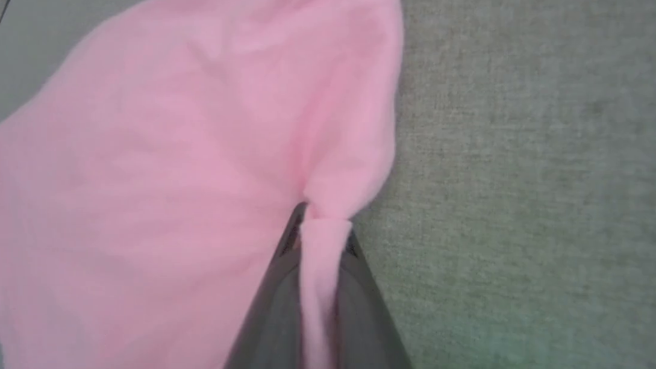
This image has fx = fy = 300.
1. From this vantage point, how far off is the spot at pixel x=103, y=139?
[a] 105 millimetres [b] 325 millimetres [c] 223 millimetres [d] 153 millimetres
d
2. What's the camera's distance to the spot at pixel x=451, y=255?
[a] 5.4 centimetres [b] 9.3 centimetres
b
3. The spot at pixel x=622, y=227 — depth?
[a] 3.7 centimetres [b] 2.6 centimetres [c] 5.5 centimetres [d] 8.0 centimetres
d
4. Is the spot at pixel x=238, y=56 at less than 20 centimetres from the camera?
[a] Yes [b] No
a
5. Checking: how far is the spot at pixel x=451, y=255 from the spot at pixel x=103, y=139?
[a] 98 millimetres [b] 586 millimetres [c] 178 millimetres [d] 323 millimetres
c
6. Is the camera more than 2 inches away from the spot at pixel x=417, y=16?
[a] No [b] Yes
b
